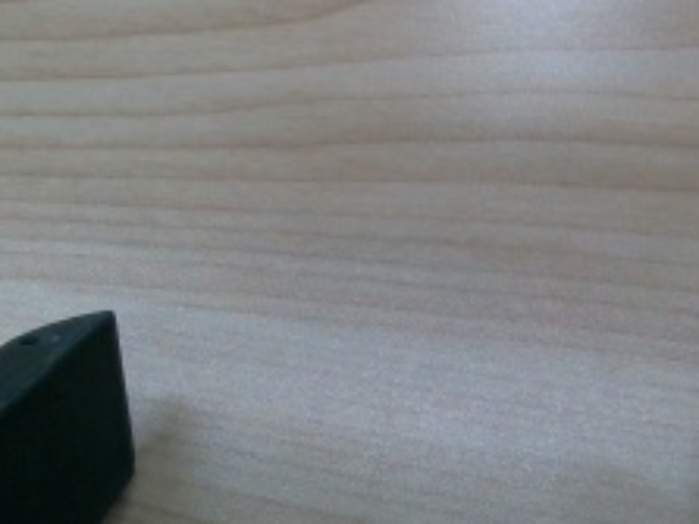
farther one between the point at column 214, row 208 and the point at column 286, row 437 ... point at column 214, row 208
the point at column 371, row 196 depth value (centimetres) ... 12.0
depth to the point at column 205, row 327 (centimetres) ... 11.0
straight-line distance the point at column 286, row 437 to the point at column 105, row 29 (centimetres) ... 9.4
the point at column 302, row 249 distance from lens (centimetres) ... 11.5
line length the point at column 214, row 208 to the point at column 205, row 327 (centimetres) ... 2.2
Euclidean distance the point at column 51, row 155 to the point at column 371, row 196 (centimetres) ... 5.9
